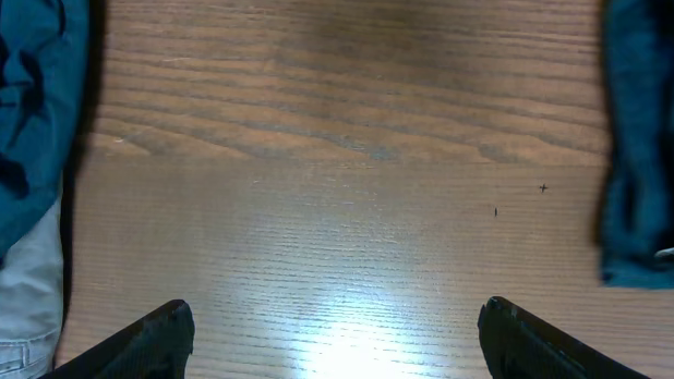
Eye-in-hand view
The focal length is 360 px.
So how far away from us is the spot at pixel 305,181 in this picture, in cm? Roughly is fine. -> 26 cm.
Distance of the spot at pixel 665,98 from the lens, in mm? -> 245 mm.
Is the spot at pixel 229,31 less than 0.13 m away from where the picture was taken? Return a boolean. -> False
